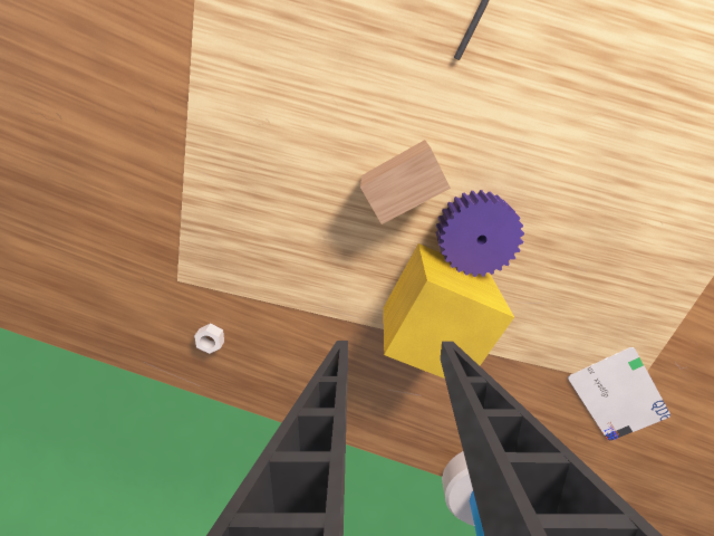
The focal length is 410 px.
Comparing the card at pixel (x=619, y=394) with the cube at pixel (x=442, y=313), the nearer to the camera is the cube.
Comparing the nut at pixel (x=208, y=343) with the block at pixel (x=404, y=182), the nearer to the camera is the block.
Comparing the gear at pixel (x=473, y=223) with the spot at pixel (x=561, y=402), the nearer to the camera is the gear at pixel (x=473, y=223).
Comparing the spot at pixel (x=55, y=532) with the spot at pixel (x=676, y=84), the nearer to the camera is the spot at pixel (x=676, y=84).
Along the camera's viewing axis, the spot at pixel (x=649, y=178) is 27 centimeters out.
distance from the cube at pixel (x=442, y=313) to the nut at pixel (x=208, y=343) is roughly 20 centimeters
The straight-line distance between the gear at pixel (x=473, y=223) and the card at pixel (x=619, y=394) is 21 centimeters.
